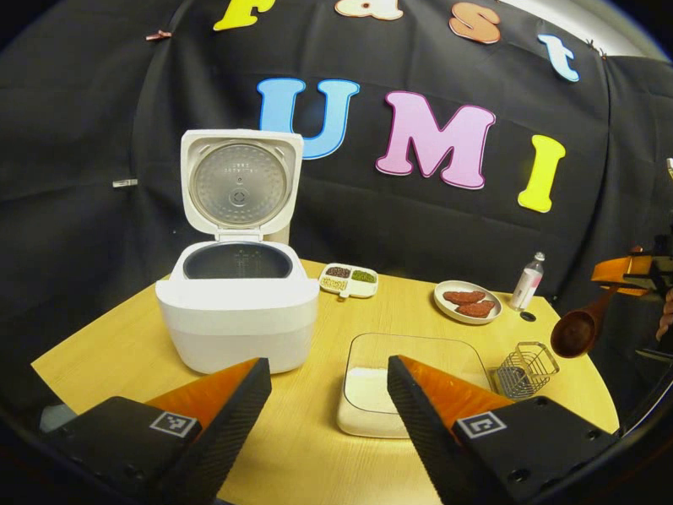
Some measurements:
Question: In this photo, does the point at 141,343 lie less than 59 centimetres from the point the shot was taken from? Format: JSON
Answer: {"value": true}

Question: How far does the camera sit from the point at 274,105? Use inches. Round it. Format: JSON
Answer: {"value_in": 29}

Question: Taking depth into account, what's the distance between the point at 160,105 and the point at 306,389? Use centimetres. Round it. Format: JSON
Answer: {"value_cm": 111}

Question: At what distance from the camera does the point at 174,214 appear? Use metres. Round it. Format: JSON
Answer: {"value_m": 0.90}

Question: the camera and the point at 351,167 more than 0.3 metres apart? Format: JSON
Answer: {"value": true}

